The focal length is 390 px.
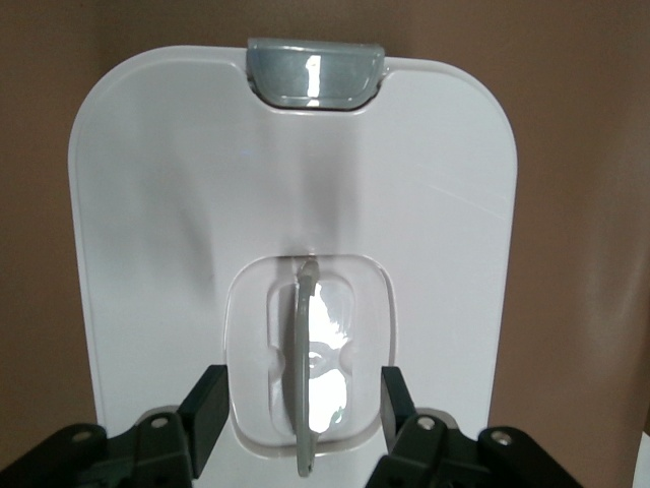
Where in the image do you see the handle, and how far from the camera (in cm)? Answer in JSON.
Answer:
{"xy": [306, 365], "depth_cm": 21.5}

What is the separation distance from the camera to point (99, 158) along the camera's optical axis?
0.183 metres

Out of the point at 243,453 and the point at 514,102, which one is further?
the point at 514,102

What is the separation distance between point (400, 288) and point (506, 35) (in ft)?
0.902

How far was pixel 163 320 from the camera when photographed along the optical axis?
0.208 m

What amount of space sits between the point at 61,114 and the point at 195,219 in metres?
0.199

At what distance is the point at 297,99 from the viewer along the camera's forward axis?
0.187 meters

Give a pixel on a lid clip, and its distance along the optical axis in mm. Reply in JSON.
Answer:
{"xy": [314, 72], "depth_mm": 184}

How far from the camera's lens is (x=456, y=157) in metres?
0.210

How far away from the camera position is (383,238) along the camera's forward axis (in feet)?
0.706

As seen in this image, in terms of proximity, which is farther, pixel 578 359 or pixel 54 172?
pixel 578 359

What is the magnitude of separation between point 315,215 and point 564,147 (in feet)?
1.012

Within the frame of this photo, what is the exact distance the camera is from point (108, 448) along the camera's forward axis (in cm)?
10.8

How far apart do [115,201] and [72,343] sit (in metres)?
0.223

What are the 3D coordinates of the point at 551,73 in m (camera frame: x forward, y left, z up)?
(0.365, -0.210, 0.163)

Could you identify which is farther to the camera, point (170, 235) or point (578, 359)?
point (578, 359)

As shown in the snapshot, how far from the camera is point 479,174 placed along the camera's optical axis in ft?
0.705

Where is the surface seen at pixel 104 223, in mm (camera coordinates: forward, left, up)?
(191, 109, 12)

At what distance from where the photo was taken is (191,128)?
18.6 cm
